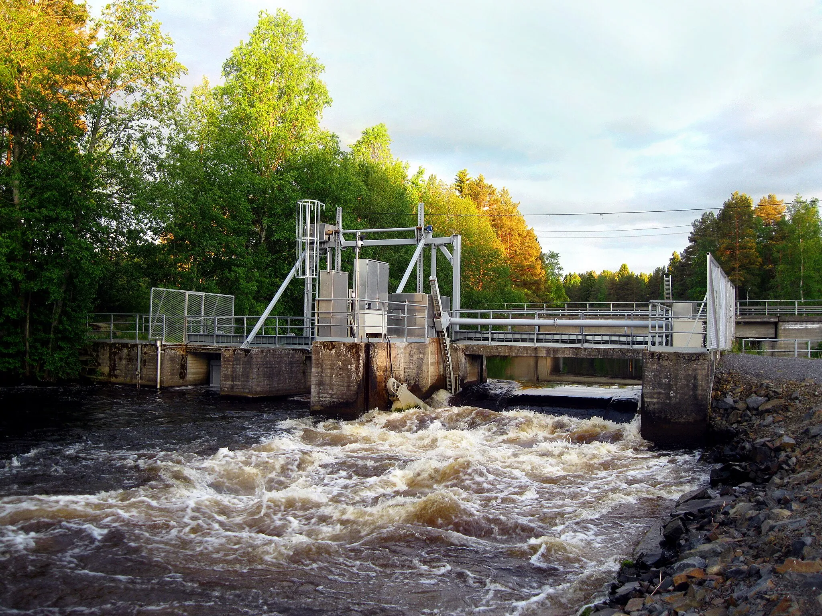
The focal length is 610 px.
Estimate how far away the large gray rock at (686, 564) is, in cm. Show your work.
Opposite edges: (671, 568), (706, 560)
Actual size ≈ 31.9 cm
Apparent size = √((706 − 671)² + (568 − 560)²) = 36 px
Depth = focal length × actual size ÷ apparent size = 610 × 31.9 ÷ 36 = 540.5 cm
